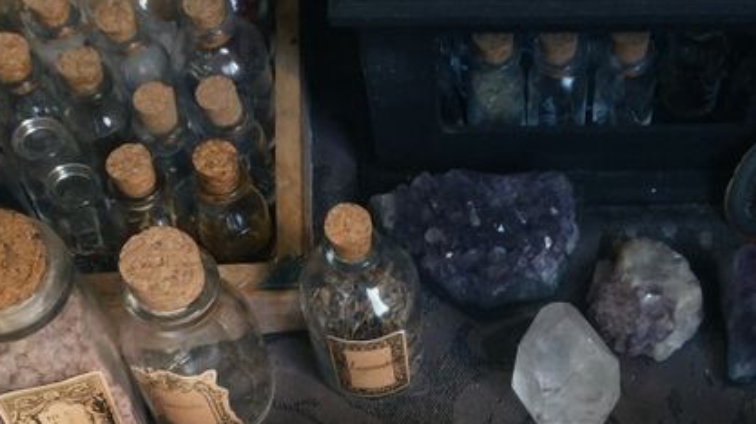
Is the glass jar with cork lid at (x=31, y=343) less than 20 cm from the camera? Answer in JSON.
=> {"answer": false}
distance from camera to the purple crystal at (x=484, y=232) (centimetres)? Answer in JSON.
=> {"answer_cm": 64.6}
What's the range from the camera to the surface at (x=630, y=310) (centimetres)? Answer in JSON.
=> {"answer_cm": 64.6}
